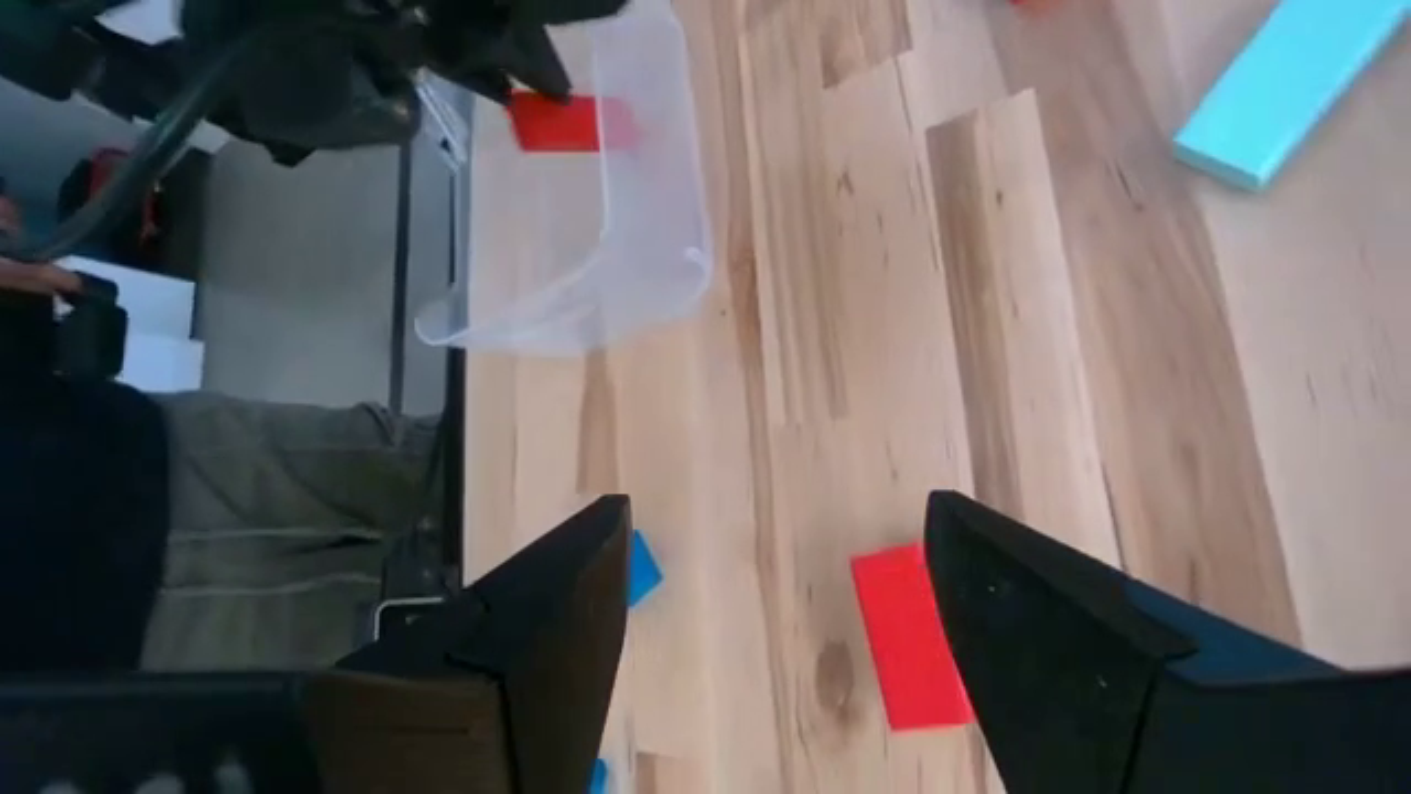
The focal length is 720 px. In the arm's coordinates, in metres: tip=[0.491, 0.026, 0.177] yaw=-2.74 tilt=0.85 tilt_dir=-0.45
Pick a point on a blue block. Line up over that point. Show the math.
Blue block: at (1319, 40)
Spot straight below the gripper: (1060, 552)
Error right in the image ≈ 0.092 m
Error up in the image ≈ 0.149 m
Image right, in the arm's axes = (cos(yaw), sin(yaw)) = (cos(-2.74), sin(-2.74)) = (-0.920, -0.391)
Image up, in the arm's axes = (-sin(yaw), cos(yaw)) = (0.391, -0.920)
Move = error right × image right + error up × image up = 0.092 × (-0.920, -0.391) + 0.149 × (0.391, -0.920) = (-0.026, -0.173) m
Goal = tip + move = (0.491, 0.026) + (-0.026, -0.173) = (0.465, -0.147) m
Distance to move = √((-0.026)² + (-0.173)²) = 0.175 m
Lined up before moving (within 0.02 m)? 0.175 ≥ 0.02, so no
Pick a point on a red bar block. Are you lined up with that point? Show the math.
Red bar block: at (918, 676)
Spot straight below the gripper: (1060, 552)
Error right in the image ≈ -0.042 m
Error up in the image ≈ -0.041 m
Image right, in the arm's axes = (cos(yaw), sin(yaw)) = (cos(-2.74), sin(-2.74)) = (-0.920, -0.391)
Image up, in the arm's axes = (-sin(yaw), cos(yaw)) = (0.391, -0.920)
Move = error right × image right + error up × image up = -0.042 × (-0.920, -0.391) + (-0.041) × (0.391, -0.920) = (0.023, 0.054) m
Goal = tip + move = (0.491, 0.026) + (0.023, 0.054) = (0.514, 0.080) m
Distance to move = √(0.023² + 0.054²) = 0.059 m
Lined up (within 0.02 m)? 0.059 ≥ 0.02, so no
